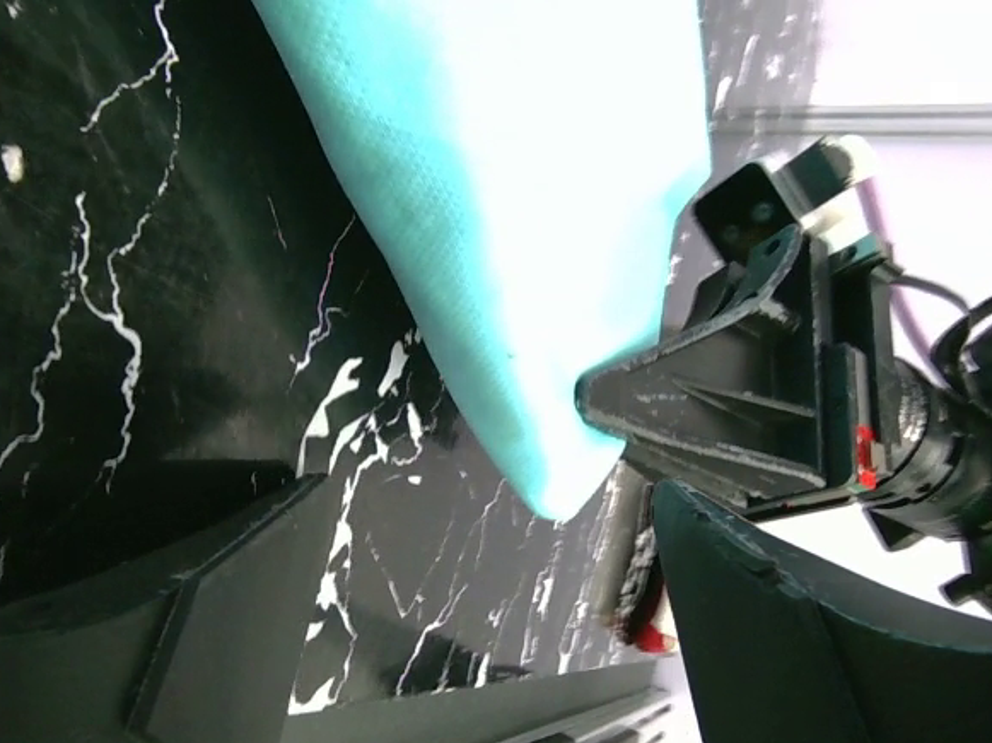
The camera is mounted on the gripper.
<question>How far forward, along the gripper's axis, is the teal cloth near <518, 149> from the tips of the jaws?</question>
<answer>Looks like 1.8 inches.</answer>
